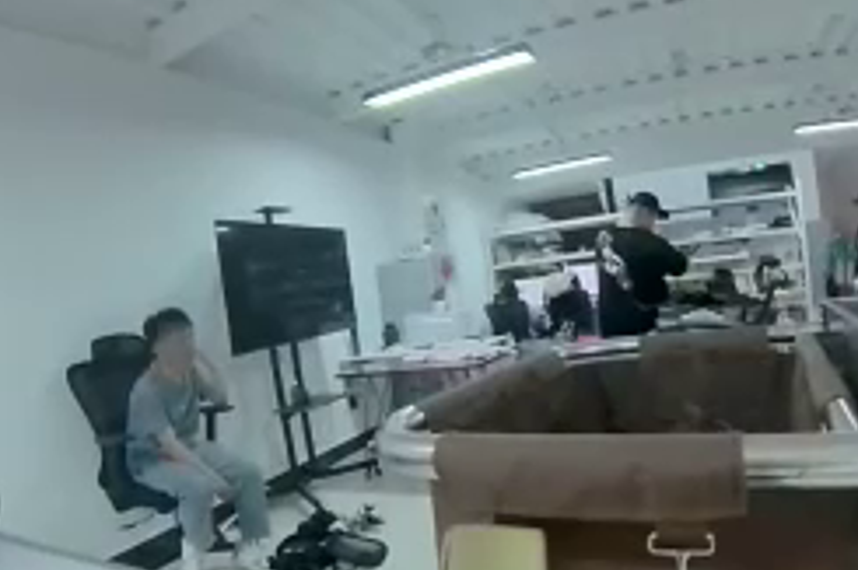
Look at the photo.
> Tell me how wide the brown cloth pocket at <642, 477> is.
around 4.2 cm
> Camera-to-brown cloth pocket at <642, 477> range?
around 22.8 cm
